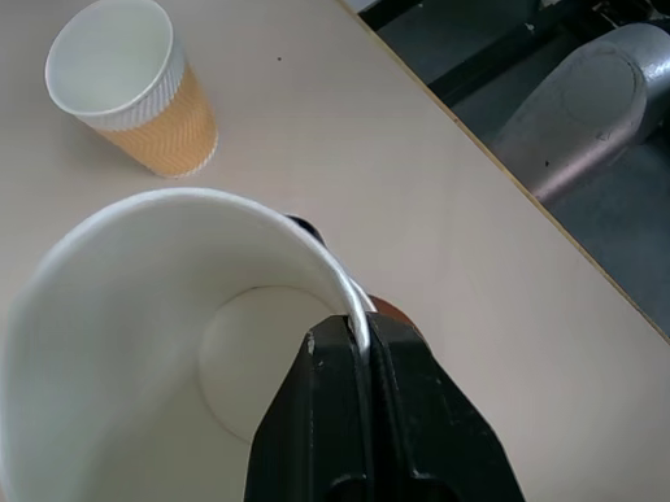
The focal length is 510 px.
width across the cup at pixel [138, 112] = 6 cm.
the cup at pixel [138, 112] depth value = 26 cm.
